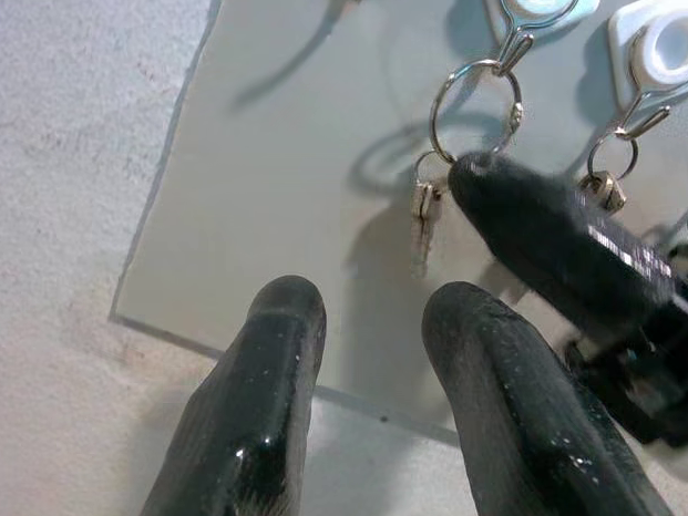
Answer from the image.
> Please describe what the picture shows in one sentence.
Black gripper fingers are positioned in front of a light grey panel on which keys hang by metal rings from white hooks.
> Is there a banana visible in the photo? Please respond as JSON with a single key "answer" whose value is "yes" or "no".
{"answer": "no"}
> Camera-to-small key seen at (423, 218) range? Measure in cm. Answer in a sentence.
Measured from the camera, the small key seen at (423, 218) is 19.4 cm away.
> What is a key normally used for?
Opening and closing locks
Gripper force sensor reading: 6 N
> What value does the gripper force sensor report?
6 N
> how far between the small key seen at (423, 218) and the spot at (367, 511)
Measure in cm. Answer in a sentence.
Going straight from the small key seen at (423, 218) to the spot at (367, 511) covers 16.7 cm.
